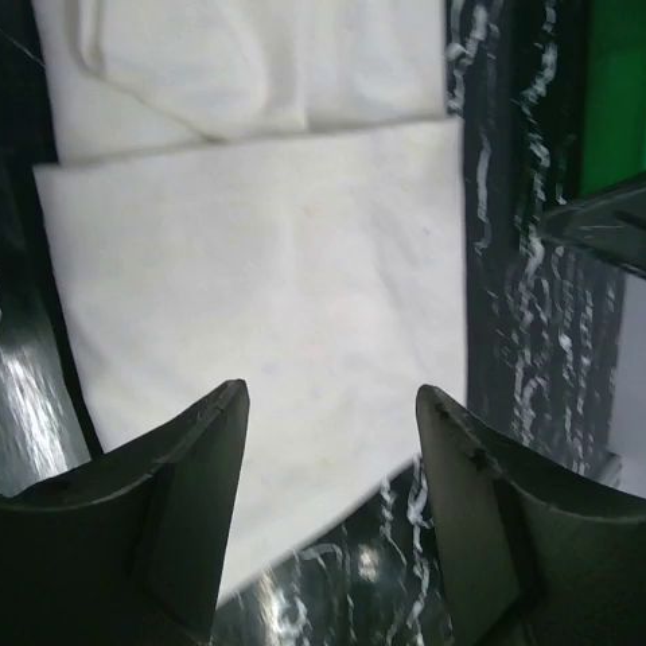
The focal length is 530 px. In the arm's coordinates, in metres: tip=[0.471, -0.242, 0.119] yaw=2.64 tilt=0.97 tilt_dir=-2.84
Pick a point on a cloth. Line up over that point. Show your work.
Cloth: at (292, 265)
Going straight down, the gripper lands at: (155, 332)
Offset right in the picture ≈ 0.074 m
Offset up in the picture ≈ 0.023 m
Picture right, in the arm's axes = (cos(yaw), sin(yaw)) = (cos(2.64), sin(2.64)) = (-0.877, 0.481)
Picture up, in the arm's axes = (-sin(yaw), cos(yaw)) = (-0.481, -0.877)
Move = offset right * picture right + offset up * picture up = 0.074 * (-0.877, 0.481) + 0.023 * (-0.481, -0.877) = (-0.076, 0.015) m
Goal = tip + move = (0.471, -0.242) + (-0.076, 0.015) = (0.395, -0.227) m
Length of the move = sqrt((-0.076)^2 + 0.015^2) = 0.077 m
Lined up already (within 0.02 m)? 0.077 >= 0.02, so no
